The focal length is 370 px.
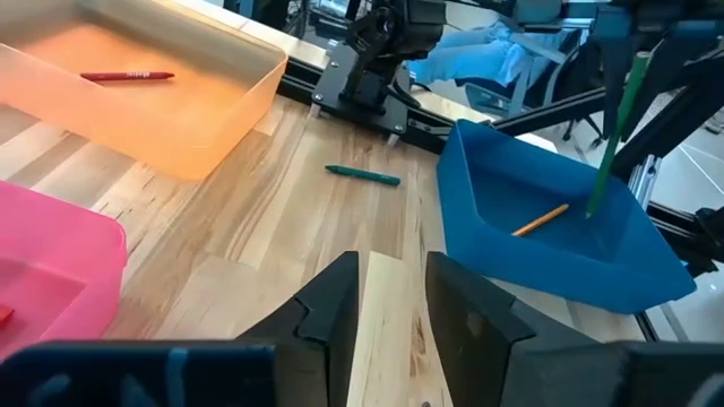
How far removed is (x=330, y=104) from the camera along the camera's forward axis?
0.47 metres

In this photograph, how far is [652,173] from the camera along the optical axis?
470mm

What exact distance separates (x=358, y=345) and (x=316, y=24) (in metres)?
2.60

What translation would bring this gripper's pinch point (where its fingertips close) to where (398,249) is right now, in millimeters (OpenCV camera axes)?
(24, 23, 255)

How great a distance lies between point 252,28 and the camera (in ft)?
1.97

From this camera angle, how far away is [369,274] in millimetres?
332

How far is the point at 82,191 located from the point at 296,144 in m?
0.21

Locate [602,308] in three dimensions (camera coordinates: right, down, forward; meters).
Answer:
(0.264, 0.112, 0.403)

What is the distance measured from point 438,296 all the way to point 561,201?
0.51 meters

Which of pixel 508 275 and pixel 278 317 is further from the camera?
pixel 508 275

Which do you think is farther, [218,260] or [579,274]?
[579,274]

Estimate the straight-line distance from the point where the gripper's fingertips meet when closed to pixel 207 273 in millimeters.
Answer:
218

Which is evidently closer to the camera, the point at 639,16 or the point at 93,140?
the point at 639,16

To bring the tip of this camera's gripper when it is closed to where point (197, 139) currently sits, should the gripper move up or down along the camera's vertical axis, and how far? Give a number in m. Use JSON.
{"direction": "up", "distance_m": 0.077}

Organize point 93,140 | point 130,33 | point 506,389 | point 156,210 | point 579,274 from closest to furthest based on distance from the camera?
point 506,389 < point 156,210 < point 93,140 < point 579,274 < point 130,33

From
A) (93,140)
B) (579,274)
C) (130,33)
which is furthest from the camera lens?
(130,33)

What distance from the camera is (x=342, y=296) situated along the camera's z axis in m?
0.07

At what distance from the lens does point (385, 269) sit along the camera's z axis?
0.34 metres

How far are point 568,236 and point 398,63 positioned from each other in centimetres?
31.5

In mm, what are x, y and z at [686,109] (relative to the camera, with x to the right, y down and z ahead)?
(370, -113, 417)

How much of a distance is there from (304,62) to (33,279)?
41.7 cm

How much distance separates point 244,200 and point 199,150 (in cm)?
5.9

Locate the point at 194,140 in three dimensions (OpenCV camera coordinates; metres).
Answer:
(-0.145, -0.056, 0.310)

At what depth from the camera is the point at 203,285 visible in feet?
0.90

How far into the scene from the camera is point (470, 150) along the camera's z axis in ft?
1.60

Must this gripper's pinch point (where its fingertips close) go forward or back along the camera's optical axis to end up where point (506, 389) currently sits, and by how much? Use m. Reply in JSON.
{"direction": "back", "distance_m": 0.049}

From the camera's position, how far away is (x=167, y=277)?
0.877ft
